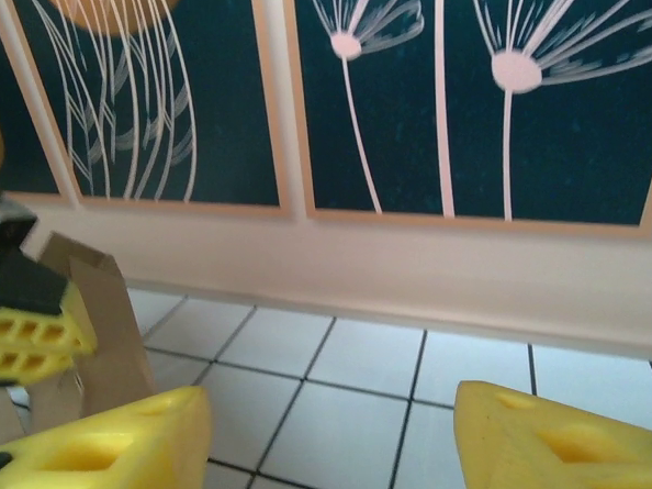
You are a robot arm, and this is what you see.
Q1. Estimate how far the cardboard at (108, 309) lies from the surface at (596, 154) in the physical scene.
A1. Approximately 40.8 cm.

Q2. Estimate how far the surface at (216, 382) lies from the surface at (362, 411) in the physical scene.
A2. Approximately 14.3 cm.

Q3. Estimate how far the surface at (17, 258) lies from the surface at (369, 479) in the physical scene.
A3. Approximately 26.7 cm.

